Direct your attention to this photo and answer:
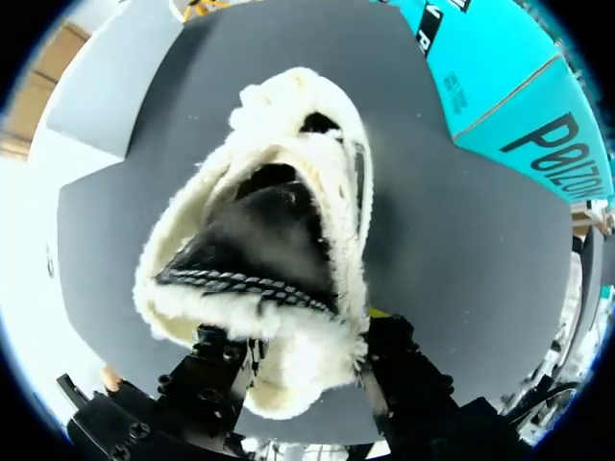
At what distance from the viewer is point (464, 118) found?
0.120m

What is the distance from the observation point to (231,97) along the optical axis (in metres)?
0.166

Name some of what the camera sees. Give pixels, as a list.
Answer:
- fleece-lined shoe [280,241]

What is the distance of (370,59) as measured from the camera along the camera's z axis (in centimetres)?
15.9

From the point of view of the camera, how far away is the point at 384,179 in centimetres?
15.4

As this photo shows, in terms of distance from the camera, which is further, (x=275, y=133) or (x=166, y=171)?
(x=166, y=171)

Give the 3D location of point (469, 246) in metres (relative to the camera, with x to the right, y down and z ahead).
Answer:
(0.152, 0.018, 0.146)

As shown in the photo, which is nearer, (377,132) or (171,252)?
(171,252)

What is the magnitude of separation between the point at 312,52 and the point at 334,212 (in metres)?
0.210

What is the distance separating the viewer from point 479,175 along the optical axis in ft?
0.485

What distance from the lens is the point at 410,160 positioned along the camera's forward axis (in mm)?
153

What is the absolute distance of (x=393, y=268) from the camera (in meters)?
0.151

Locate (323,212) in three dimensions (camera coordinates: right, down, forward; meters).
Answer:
(0.005, -0.005, 0.071)

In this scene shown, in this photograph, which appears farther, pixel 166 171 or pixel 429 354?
pixel 166 171

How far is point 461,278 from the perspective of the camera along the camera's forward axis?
146mm

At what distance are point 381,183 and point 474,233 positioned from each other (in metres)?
0.108

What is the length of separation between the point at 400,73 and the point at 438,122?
69mm
